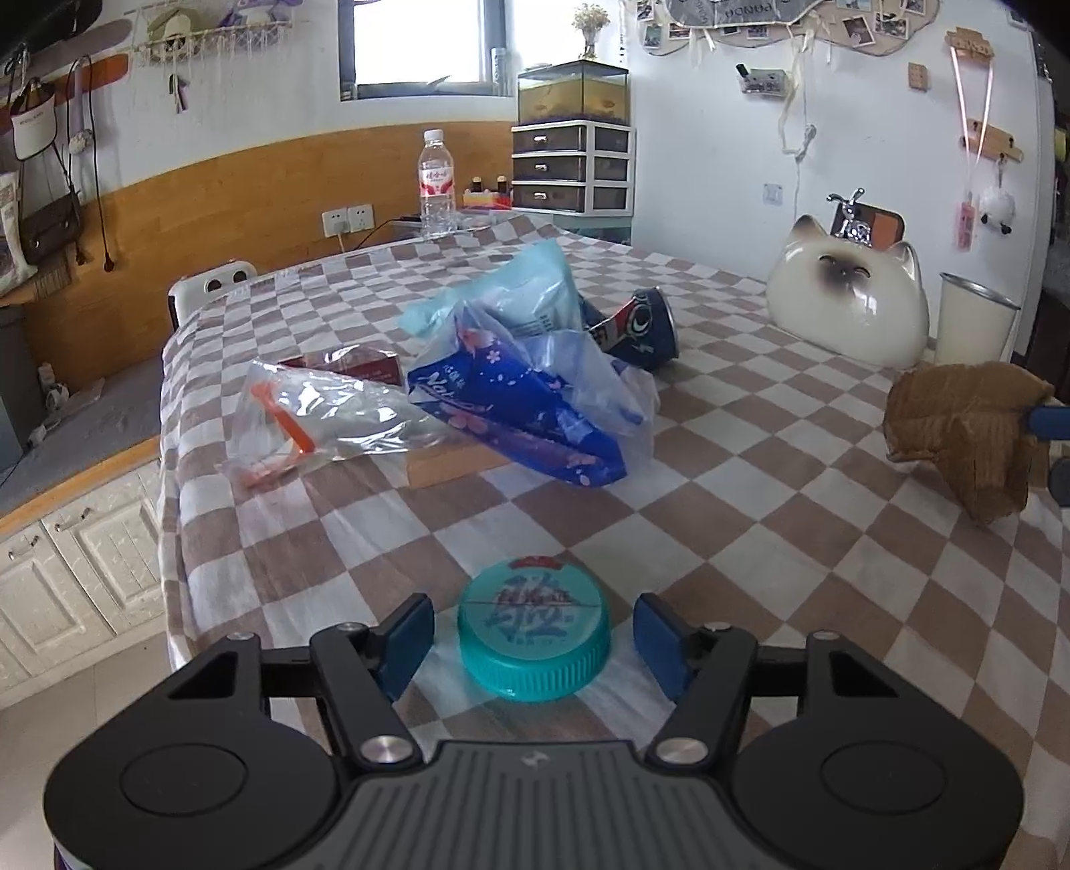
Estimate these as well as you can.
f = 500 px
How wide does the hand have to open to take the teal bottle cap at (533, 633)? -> Just about 4.6 centimeters.
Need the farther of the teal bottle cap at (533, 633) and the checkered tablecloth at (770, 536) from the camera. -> Farther: the checkered tablecloth
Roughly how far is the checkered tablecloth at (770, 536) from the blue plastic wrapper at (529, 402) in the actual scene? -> Roughly 11.8 centimeters in a straight line.
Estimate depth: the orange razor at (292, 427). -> About 20.4 centimeters.
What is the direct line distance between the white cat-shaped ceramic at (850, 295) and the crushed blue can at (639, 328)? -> I'd say 22.6 centimeters.
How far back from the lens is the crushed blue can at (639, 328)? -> Approximately 30.6 centimeters.
